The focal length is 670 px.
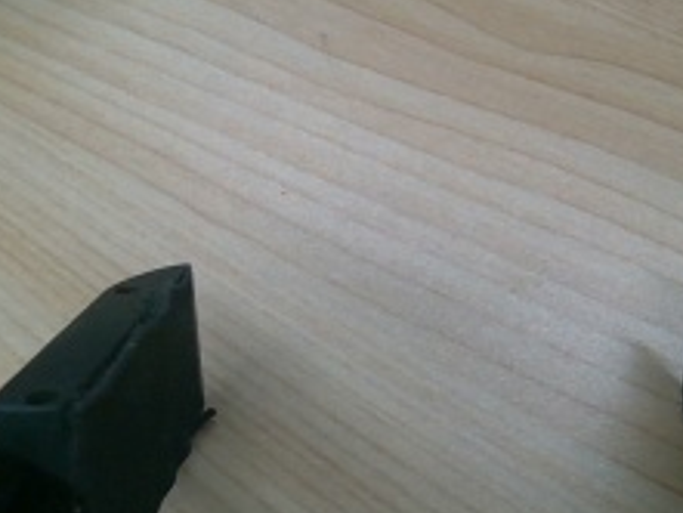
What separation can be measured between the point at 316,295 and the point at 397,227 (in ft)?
0.063

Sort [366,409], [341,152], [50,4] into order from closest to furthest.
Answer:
[366,409] < [341,152] < [50,4]

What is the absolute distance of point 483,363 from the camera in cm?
10.9

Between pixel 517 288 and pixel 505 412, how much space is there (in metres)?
0.022

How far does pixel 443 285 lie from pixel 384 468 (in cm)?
3.2

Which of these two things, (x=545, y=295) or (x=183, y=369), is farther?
(x=545, y=295)

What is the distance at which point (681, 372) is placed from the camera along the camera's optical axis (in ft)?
0.347

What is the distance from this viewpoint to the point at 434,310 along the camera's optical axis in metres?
0.114

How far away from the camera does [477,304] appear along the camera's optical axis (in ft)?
0.373

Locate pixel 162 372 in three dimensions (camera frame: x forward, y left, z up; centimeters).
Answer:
(7.9, 2.0, -1.3)

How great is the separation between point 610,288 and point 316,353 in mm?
52

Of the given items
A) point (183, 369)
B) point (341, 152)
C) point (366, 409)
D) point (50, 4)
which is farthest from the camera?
point (50, 4)

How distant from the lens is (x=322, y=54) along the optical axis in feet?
0.467

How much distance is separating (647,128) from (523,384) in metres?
0.060

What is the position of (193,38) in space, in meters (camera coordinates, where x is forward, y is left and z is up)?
(0.147, 0.032, 0.047)

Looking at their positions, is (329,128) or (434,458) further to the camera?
(329,128)

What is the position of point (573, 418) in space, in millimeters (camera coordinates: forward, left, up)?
(104, -37, -26)

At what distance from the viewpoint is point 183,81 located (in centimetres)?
14.1

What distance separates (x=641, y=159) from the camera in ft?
0.410

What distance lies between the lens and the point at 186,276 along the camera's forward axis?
8.9 cm

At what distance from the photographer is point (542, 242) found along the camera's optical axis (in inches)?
4.65

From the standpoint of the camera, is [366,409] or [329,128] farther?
[329,128]

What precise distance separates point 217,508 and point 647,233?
0.086 metres
